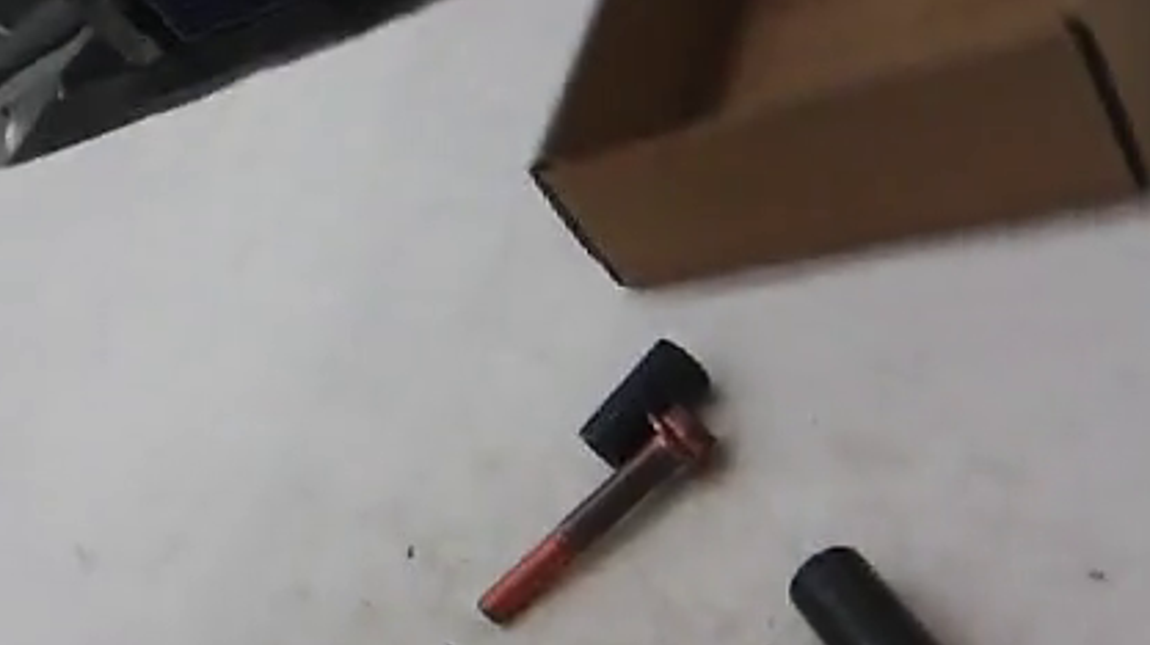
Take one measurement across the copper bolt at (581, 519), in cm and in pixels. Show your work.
Real span: about 7.0 cm
Edge pixels: (479, 604), (701, 422)
Span in the image = sqrt((701 - 479)^2 + (604 - 422)^2) = 287 px
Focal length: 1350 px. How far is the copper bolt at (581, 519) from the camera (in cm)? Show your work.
Distance from the camera = focal length * real span / span in the image = 1350 * 7.0 / 287 = 32.9 cm
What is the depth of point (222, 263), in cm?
51.0
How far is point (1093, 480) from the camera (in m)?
0.278
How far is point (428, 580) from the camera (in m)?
0.355
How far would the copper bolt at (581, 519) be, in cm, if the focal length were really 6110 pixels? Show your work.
Distance from the camera = focal length * real span / span in the image = 6110 * 7.0 / 287 = 149.0 cm
